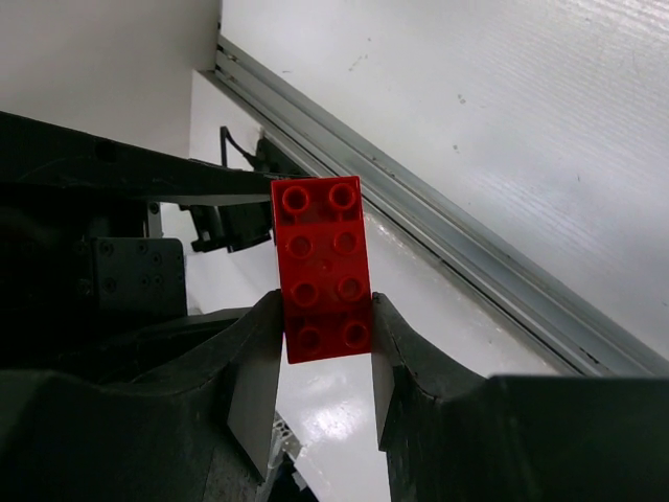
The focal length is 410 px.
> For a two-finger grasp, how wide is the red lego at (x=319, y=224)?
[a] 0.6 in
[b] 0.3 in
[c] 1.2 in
c
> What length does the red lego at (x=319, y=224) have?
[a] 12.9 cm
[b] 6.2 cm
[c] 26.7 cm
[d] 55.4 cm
b
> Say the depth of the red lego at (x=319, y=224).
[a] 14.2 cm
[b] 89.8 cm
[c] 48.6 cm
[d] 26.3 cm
a
